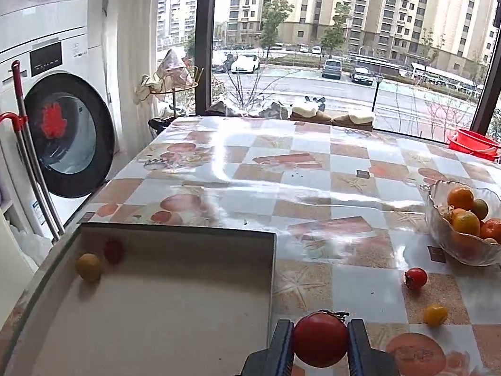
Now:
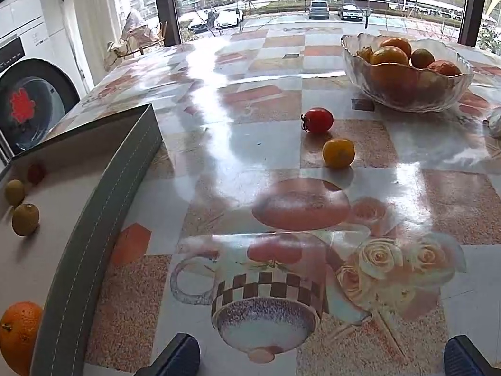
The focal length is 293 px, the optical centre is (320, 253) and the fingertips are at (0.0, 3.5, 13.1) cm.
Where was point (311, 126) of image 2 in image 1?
[412, 284]
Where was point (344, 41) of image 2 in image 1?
[427, 189]
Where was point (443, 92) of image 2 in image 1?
[498, 252]
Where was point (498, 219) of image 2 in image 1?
out of view
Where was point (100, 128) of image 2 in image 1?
[213, 238]
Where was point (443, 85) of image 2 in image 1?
[500, 247]
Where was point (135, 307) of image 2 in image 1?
out of view
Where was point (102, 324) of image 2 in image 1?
out of view
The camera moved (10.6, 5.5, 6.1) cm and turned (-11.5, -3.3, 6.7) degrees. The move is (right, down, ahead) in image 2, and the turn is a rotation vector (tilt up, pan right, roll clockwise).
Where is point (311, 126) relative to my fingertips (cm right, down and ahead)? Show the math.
Match in image 1: (412, 284)
Lens distortion: small
Without the rotation = (412, 284) rotated by (11.5, 3.3, -6.7) degrees = (431, 213)
Shift in x = 431 - 311 = 120 px
Pixels from centre = 431 - 320 = 111 px
Depth = (focal length * move right - pixels from centre * move ahead) / shift = (293 * 10.6 - 111 * 6.1) / 120 = (3105.8 - 677.1) / 120 = 2428.7 / 120 = 20.2 cm
Right of the camera ≈ -0.6 cm
Down from the camera ≈ -9.3 cm
Offset = (right, down, depth) - fingertips = (-0.6, -9.3, 20.2) - (0.0, 3.5, 13.1) = (-0.6, -12.8, 7.1) cm
Between the fingers? no
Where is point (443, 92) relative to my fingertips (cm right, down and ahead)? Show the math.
Match in image 1: (498, 252)
Lens distortion: too large to triangulate
Estimated depth ≈ 19.4 cm
Right of the camera ≈ 9.9 cm
Down from the camera ≈ -12.8 cm
Offset = (right, down, depth) - fingertips = (9.9, -12.8, 19.4) - (0.0, 3.5, 13.1) = (9.9, -16.3, 6.3) cm
Between the fingers? no
